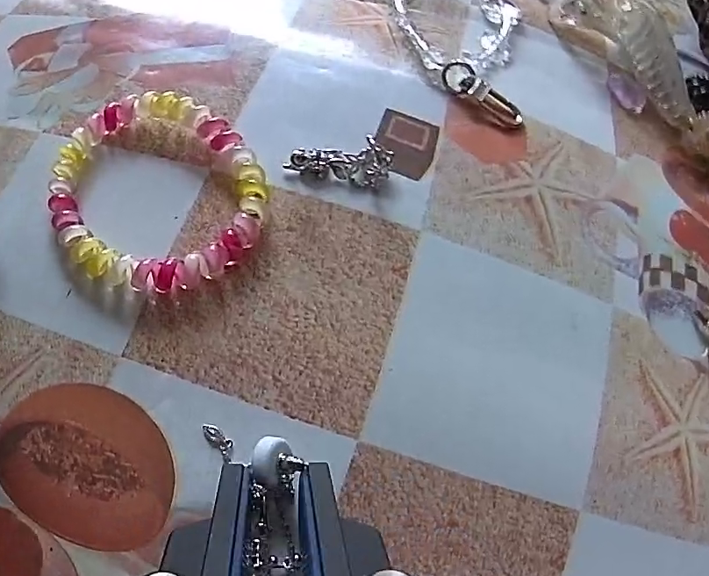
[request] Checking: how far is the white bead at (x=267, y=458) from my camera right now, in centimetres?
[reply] 12.0 centimetres
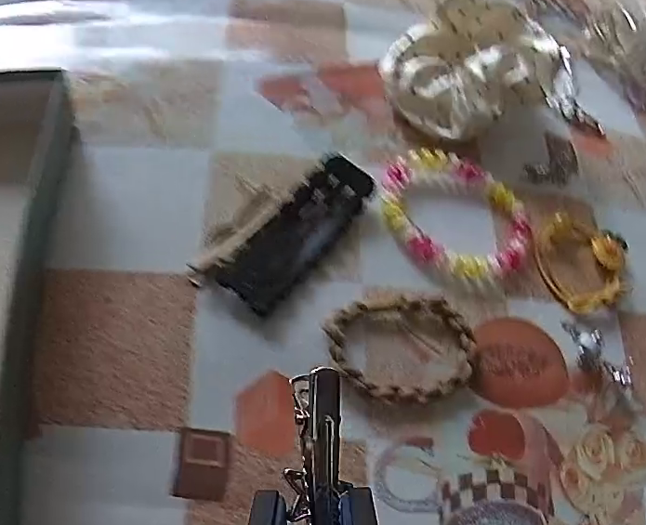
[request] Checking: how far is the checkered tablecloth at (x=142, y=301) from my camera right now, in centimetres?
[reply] 21.5 centimetres
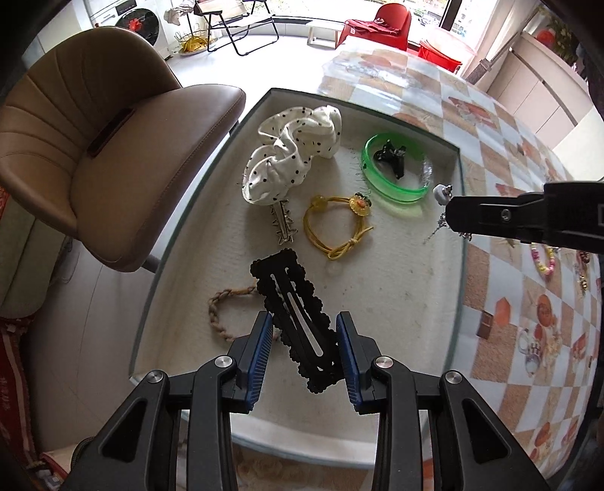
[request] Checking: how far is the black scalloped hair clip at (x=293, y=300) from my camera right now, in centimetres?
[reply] 12.6 centimetres
